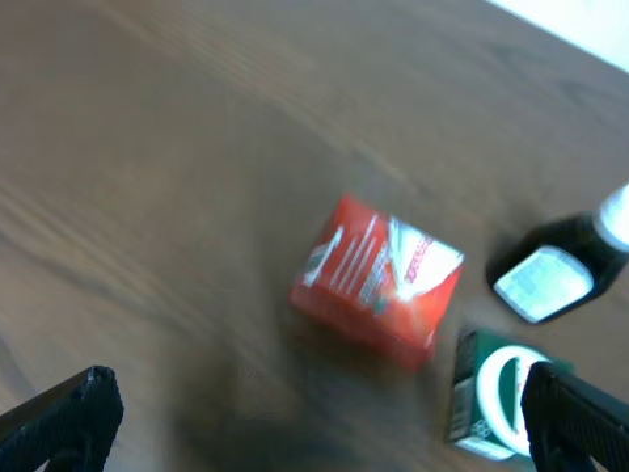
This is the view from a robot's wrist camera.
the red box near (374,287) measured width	8.1 centimeters.
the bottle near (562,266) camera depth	23.8 centimeters.
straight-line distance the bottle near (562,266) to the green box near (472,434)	10.5 centimeters.
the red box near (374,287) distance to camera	23.2 centimeters.
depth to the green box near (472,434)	21.6 centimeters.
